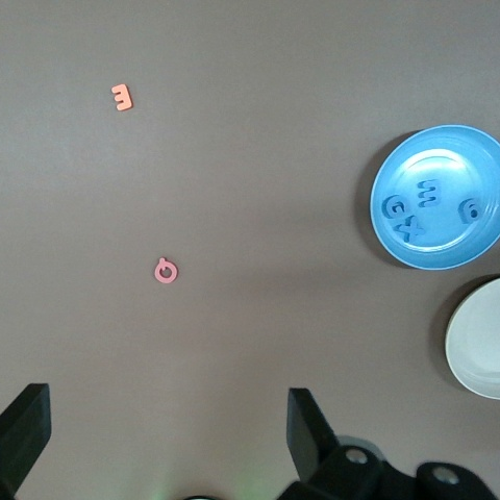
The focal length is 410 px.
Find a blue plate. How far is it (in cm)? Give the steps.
Position in the image: (443, 202)
Edges: (443, 125), (443, 268)
Span in pixels = 268 - 125 = 143 px
Actual span ≈ 19.8 cm
Distance = focal length · actual span / span in pixels = 410 · 19.8 / 143 = 56.8 cm
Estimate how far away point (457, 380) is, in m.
0.636
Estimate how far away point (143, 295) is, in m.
0.616
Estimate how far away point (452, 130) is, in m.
0.540
